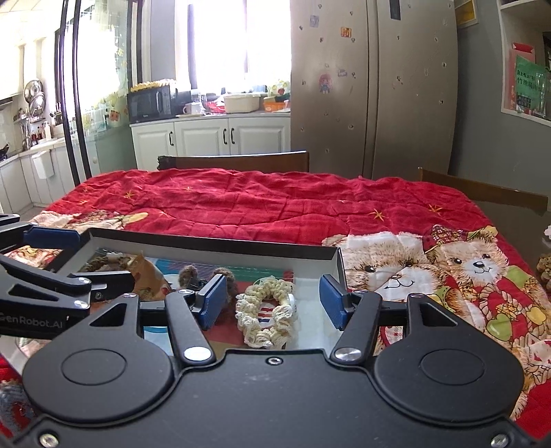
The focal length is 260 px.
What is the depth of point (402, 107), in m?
1.11
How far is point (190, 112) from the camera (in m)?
1.82
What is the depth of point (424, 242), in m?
0.30
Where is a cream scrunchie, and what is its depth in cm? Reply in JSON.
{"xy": [272, 338], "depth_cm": 17.8}
